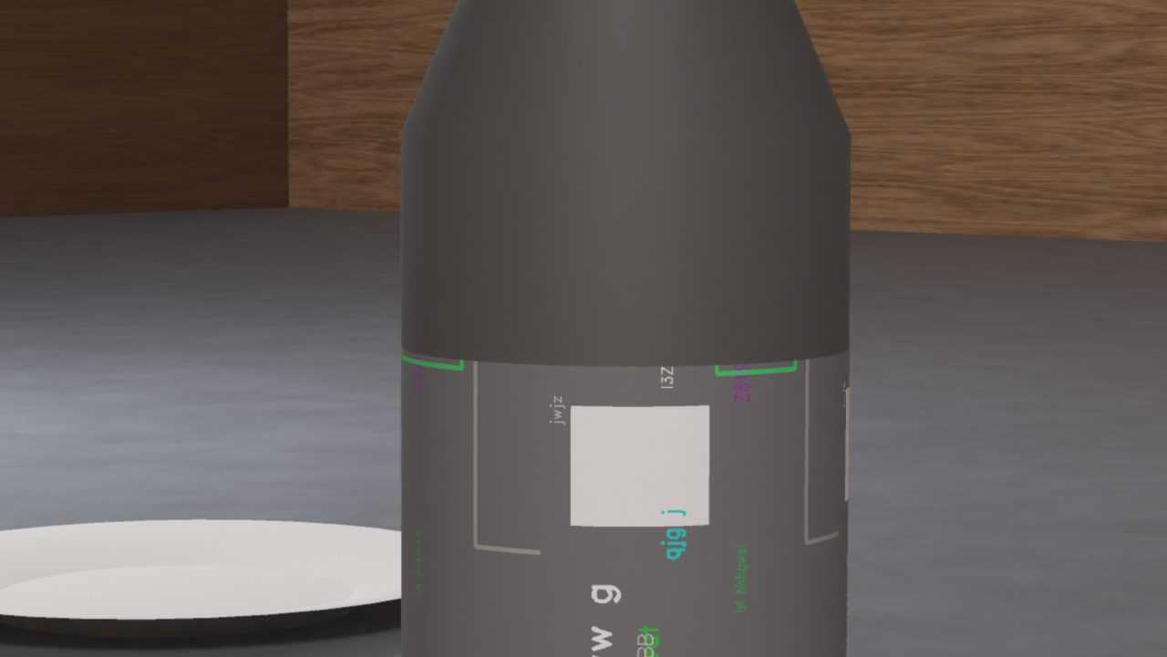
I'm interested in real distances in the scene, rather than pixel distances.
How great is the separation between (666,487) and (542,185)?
5.1 centimetres

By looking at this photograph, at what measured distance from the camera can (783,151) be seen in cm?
47.0

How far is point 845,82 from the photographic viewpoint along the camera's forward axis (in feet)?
14.005

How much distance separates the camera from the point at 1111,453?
1594 mm

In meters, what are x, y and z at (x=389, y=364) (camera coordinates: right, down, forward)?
(-0.139, 0.026, 2.116)

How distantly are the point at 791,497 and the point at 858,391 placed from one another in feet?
4.784

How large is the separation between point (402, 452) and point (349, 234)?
362.4 cm

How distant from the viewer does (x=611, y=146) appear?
1.511 ft

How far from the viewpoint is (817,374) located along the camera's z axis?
47.9 centimetres

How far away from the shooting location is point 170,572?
1.167 meters

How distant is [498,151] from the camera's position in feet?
1.531

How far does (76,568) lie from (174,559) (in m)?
0.041

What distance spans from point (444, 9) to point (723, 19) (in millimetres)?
4368

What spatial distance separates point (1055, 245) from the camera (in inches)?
150.35

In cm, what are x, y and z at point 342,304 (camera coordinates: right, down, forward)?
(-22.3, -2.2, 272.4)

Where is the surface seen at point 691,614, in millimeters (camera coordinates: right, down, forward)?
(17, 45, 468)

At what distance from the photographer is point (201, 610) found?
108.0 centimetres

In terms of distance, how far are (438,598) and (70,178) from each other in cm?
433.5
